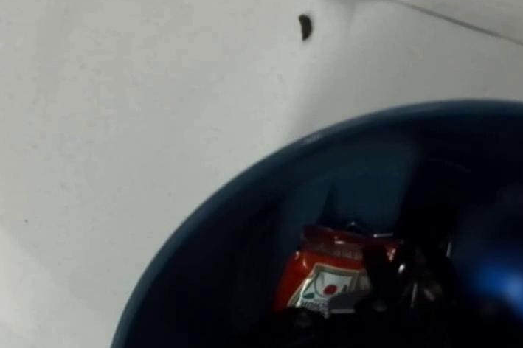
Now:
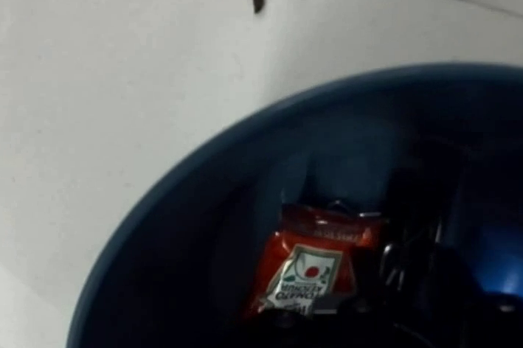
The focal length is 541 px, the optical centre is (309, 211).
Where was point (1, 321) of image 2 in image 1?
[35, 323]
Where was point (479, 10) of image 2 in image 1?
[508, 45]
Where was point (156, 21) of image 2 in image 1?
[209, 42]
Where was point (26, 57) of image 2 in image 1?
[85, 71]
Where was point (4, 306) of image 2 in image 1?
[40, 308]
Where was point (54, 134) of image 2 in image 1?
[105, 144]
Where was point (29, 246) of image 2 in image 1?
[70, 250]
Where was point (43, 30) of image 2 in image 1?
[104, 47]
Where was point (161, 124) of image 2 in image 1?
[206, 139]
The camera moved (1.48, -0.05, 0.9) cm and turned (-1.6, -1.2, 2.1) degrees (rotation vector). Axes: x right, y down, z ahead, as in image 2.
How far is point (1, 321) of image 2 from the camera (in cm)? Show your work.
In image 1: (35, 323)
Lens distortion: small
Corrected for the turn = (35, 323) rotated by (1.6, 1.2, -2.1) degrees = (54, 316)
Disparity in x = 54 − 1 = 53 px
Pixels from centre = 54 − 309 = -255 px
Depth = (focal length × move right − pixels from centre × move ahead) ÷ disparity = (541 × 1.48 − (-255) × 0.9) ÷ 53 = (800.68 − (-229.5)) ÷ 53 = 1030.18 ÷ 53 = 19.4 cm
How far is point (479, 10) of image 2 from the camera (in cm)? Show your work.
In image 1: (508, 45)
Lens distortion: small
Corrected for the turn = (508, 45) rotated by (1.6, 1.2, -2.1) degrees = (516, 19)
Disparity in x = 516 − 479 = 37 px
Pixels from centre = 516 − 309 = 207 px
Depth = (focal length × move right − pixels from centre × move ahead) ÷ disparity = (541 × 1.48 − 207 × 0.9) ÷ 37 = (800.68 − 186.3) ÷ 37 = 614.38 ÷ 37 = 16.6 cm
